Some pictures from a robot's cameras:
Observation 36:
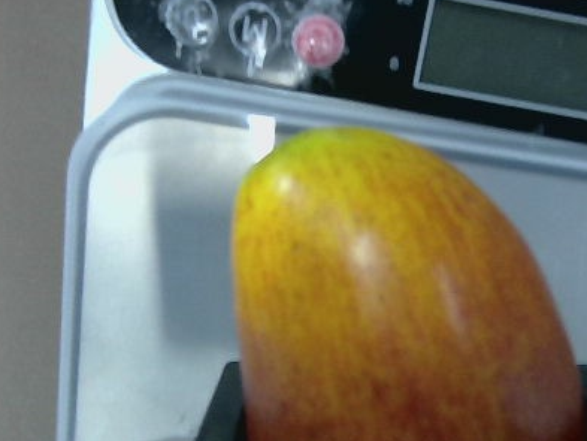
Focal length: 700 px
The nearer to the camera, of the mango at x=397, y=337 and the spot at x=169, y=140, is the mango at x=397, y=337.
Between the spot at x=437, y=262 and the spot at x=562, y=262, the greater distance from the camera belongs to the spot at x=562, y=262.
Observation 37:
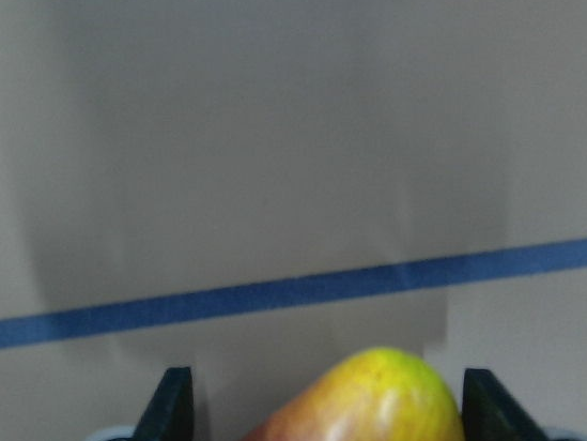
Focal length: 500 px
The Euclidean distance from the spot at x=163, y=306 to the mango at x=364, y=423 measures 77 mm.
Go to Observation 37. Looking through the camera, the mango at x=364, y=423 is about 129 mm away.
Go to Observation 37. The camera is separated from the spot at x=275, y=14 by 149 mm.
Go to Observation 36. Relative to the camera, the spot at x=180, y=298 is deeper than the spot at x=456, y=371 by 61 mm.
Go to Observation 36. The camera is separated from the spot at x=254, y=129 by 160 mm.
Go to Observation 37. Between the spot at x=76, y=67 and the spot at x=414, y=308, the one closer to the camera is the spot at x=76, y=67.
